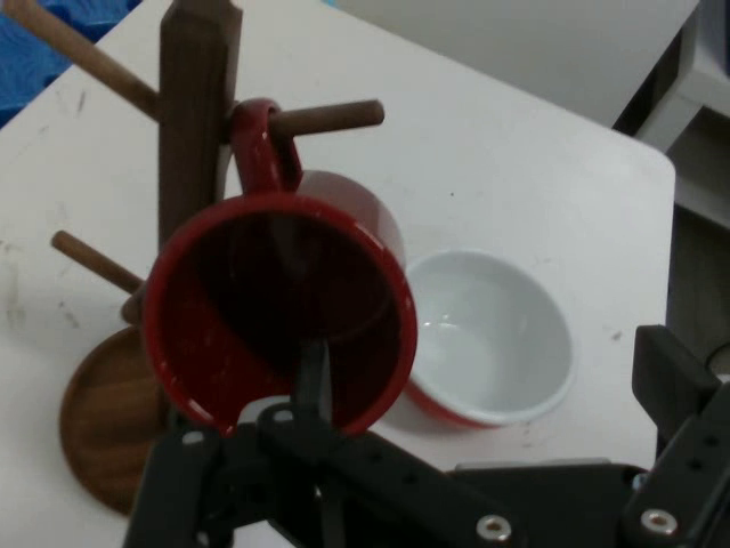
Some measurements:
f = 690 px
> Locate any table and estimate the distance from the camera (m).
513,150, 0.765 meters
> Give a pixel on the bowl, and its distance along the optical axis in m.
491,331, 0.564 meters
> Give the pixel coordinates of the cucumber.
I'd need a view that shows the cucumber, and this one doesn't.
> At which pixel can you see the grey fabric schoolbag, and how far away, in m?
There isn't a grey fabric schoolbag in this view.
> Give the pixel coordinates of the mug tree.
193,104
